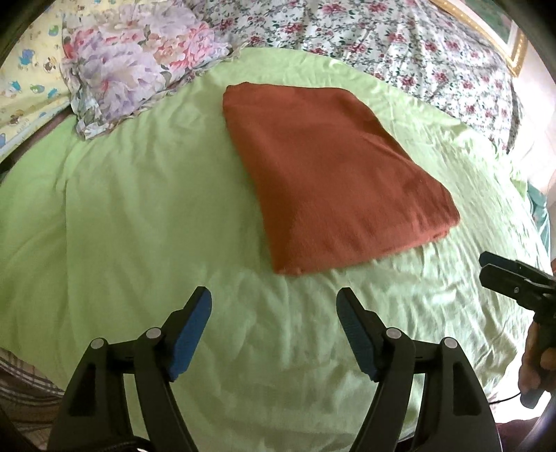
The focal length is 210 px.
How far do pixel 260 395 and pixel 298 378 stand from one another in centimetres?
3.3

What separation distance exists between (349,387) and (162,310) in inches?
6.83

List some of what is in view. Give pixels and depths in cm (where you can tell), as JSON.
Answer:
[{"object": "folded floral cloth", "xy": [139, 59]}, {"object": "rose-print bedspread", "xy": [417, 45]}, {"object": "light green sheet", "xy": [139, 226], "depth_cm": 19.0}, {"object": "rust-red garment", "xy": [330, 174], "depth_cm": 20.5}]

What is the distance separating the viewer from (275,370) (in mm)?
144

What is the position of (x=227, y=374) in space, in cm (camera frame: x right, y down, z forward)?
(-3.7, 10.8, 13.7)

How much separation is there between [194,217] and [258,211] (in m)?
0.07

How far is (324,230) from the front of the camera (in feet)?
0.56

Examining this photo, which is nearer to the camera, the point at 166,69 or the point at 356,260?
the point at 356,260

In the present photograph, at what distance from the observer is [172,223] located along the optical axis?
0.647 ft

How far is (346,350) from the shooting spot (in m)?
0.16

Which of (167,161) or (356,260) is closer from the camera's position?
(356,260)

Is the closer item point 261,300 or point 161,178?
point 261,300

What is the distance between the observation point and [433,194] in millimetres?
210

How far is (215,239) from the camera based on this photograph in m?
0.20

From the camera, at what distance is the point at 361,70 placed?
0.44 meters

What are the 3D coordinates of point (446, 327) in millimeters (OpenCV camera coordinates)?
(205, 112, 178)

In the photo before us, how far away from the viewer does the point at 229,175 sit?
9.22 inches

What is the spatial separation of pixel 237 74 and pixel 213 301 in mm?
457
